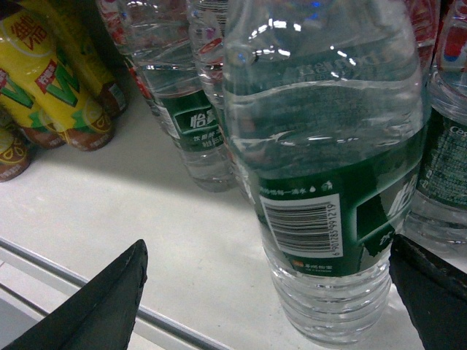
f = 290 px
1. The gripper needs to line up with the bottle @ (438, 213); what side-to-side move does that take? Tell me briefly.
About 4.3 inches to the right.
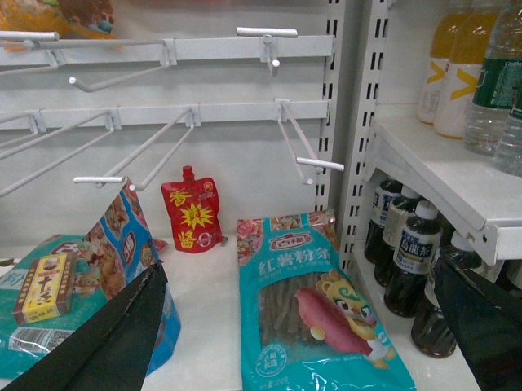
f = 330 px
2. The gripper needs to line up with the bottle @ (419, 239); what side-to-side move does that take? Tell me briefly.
About 8.6 inches to the right.
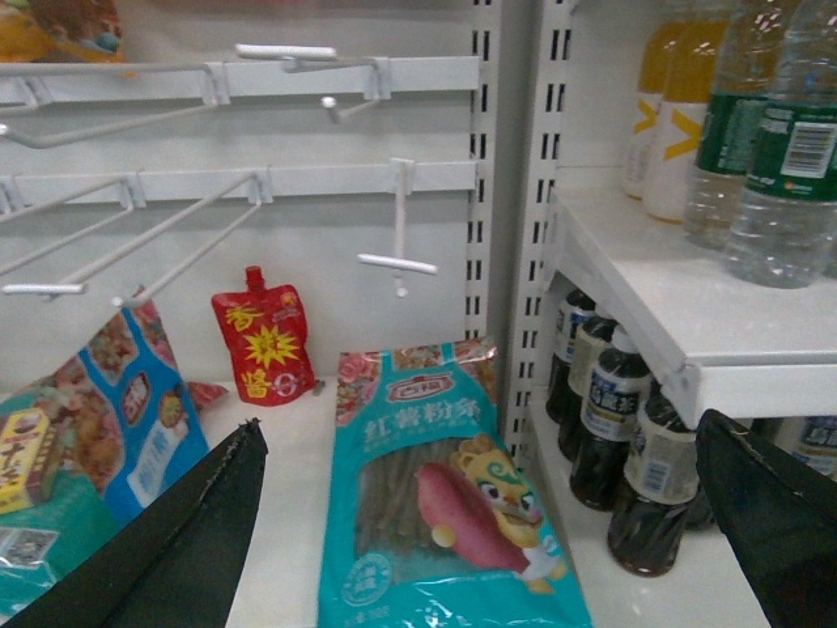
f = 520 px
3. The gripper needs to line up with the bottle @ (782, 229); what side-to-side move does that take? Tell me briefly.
About 8.8 inches to the right.
